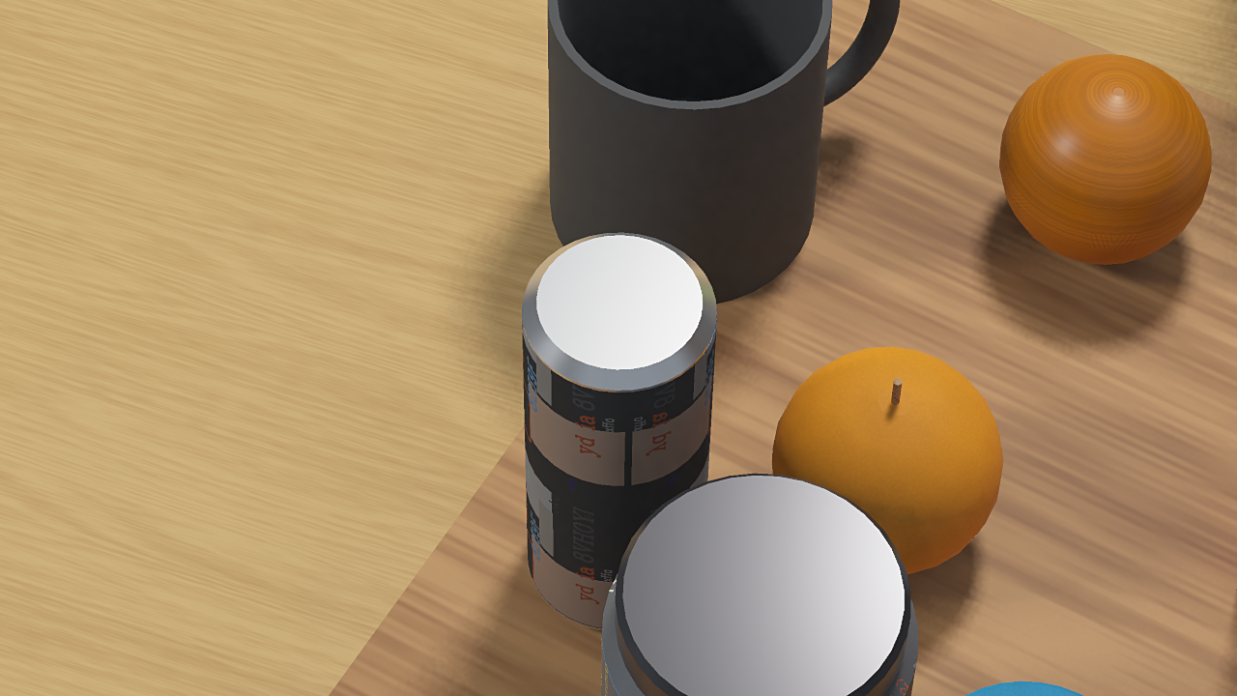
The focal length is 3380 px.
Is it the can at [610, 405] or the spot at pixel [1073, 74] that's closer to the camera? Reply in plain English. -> That's the can at [610, 405].
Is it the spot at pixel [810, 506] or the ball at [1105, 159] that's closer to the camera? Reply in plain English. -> That's the spot at pixel [810, 506].
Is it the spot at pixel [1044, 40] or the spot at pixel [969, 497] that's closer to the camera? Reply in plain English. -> That's the spot at pixel [969, 497].
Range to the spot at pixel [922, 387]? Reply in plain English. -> It's 99 cm away.
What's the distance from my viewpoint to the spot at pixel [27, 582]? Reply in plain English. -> 102 cm, roughly.
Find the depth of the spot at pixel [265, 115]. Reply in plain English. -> It's roughly 112 cm from the lens.
